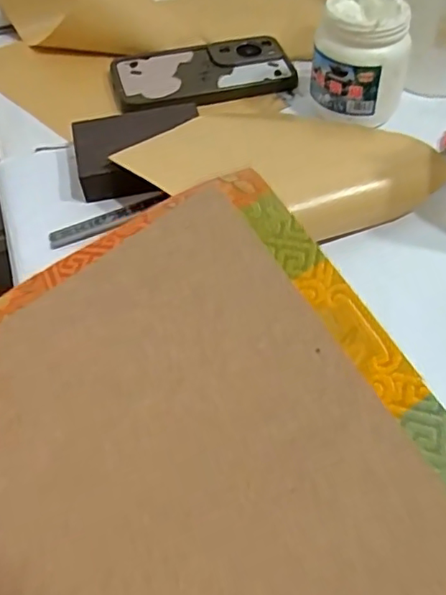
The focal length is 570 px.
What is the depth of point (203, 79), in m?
0.51
